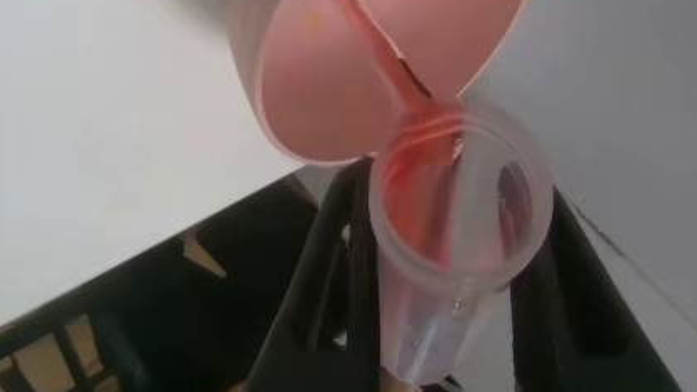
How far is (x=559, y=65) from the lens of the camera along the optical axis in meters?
0.35

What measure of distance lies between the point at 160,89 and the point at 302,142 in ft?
0.25

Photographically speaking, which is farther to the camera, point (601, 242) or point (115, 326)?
point (115, 326)

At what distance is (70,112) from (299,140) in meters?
0.10

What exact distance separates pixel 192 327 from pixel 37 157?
675mm

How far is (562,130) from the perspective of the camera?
0.37m

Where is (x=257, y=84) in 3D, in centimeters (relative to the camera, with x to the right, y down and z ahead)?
(-3.2, -3.9, 19.6)

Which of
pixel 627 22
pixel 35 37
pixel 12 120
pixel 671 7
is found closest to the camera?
pixel 35 37

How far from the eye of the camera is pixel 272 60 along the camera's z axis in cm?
27.5

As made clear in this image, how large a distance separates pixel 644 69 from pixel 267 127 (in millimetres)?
216

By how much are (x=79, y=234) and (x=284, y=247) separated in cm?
64.4

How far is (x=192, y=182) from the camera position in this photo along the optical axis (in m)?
0.34

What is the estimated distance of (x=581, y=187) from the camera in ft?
1.26

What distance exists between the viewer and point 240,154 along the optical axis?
0.35m

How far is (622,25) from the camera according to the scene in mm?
292

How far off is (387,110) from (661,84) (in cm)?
15.3

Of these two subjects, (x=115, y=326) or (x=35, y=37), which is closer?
(x=35, y=37)

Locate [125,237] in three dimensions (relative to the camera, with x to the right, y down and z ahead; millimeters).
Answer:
(-136, 26, 344)

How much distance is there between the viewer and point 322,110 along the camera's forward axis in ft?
0.93

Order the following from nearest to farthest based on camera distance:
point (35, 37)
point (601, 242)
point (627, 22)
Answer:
point (35, 37), point (627, 22), point (601, 242)

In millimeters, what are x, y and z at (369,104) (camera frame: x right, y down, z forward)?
(12, -49, 294)

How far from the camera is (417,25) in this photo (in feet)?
0.97

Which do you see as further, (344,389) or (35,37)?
(35,37)
